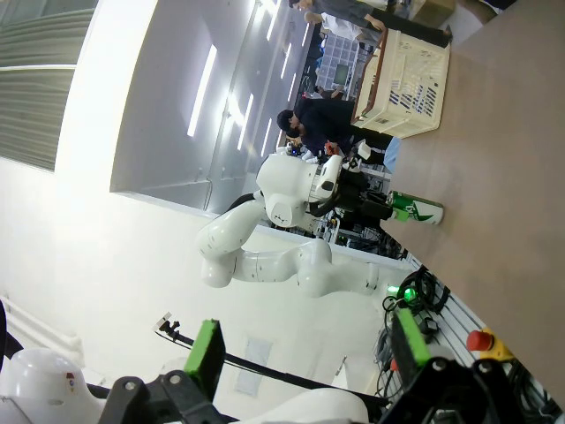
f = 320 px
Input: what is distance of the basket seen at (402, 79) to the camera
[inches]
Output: Somewhere near 29.7 in.
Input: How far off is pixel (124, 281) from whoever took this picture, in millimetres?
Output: Approximately 2140 mm.
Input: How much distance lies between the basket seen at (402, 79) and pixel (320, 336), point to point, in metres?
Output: They're about 1.541 m apart.
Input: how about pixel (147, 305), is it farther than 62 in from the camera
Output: Yes
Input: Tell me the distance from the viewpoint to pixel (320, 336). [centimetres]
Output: Estimated at 186.0 cm.
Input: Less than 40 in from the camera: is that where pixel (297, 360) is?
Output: No
